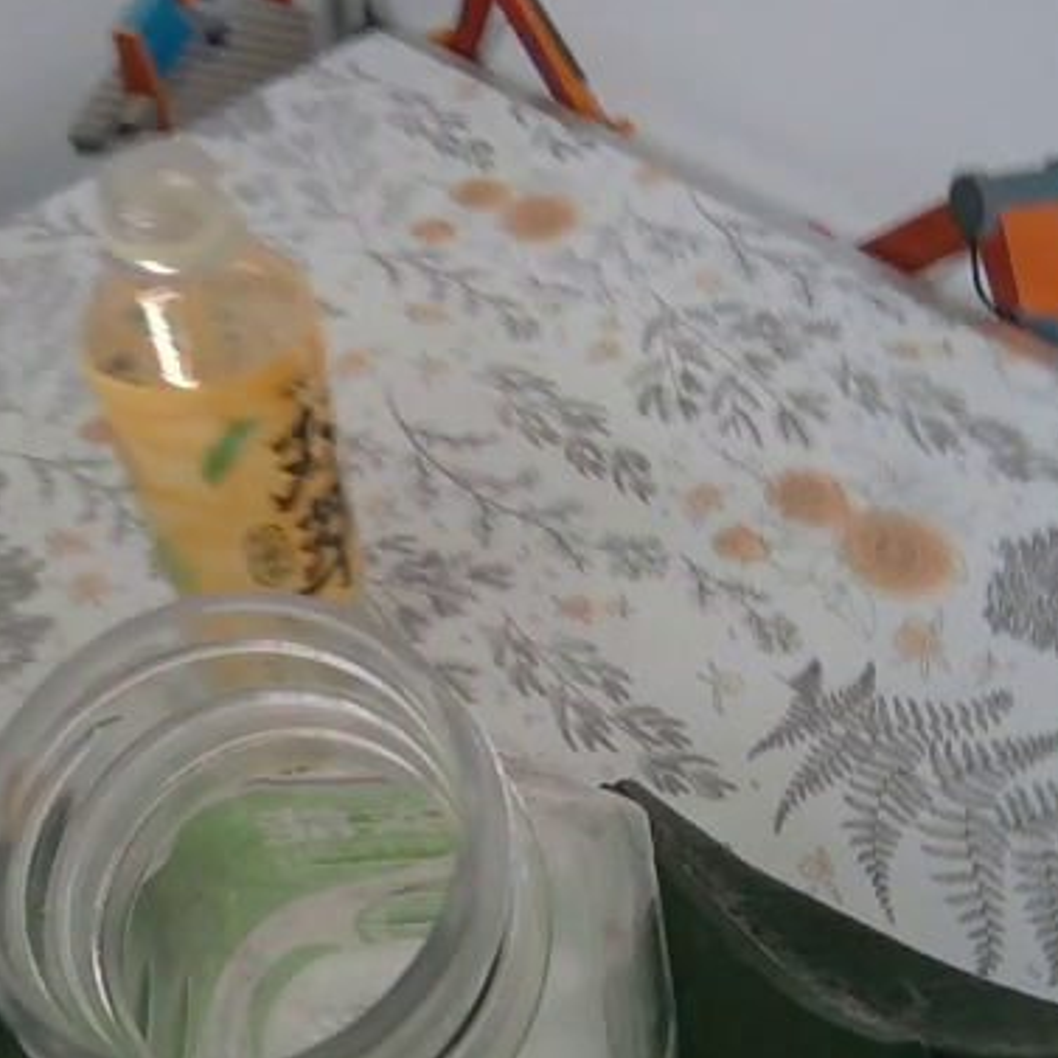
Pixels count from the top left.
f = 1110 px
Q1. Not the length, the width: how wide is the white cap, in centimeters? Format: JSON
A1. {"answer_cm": 3.0}

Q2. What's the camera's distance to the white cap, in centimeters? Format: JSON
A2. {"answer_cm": 25.1}

